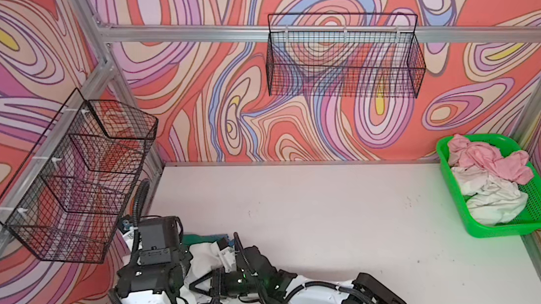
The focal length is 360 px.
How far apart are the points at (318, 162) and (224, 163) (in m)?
0.333
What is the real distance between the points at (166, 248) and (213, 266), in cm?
29.7
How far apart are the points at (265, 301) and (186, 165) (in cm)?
68.6
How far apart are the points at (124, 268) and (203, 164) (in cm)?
63.3
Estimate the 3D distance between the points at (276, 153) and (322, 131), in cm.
18.6
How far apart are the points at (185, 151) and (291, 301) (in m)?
0.721
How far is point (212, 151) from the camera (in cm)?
124.2
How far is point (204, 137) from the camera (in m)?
1.205
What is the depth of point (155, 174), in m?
1.269
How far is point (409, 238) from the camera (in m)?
1.122
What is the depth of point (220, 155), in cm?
125.9
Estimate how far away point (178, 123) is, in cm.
115.4
